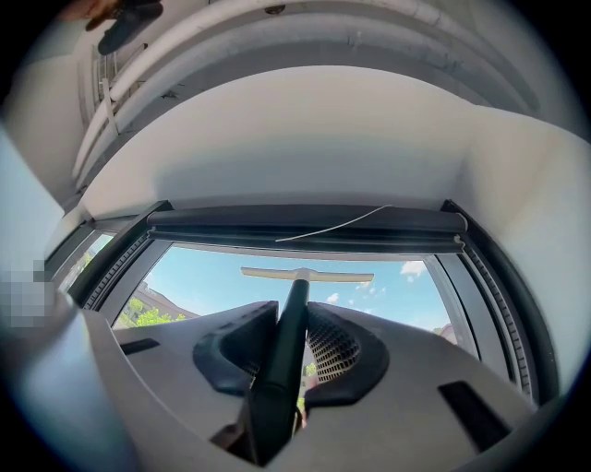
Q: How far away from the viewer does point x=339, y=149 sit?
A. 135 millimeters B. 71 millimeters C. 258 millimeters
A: C
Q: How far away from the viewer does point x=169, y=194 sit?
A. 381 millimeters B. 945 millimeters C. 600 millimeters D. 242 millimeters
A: A
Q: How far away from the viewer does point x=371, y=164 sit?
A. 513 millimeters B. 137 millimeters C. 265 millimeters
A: C
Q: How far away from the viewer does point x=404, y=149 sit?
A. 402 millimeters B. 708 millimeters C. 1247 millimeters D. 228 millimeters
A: D
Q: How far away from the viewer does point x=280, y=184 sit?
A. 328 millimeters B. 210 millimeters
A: A
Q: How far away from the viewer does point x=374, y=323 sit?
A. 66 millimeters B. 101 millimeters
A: A
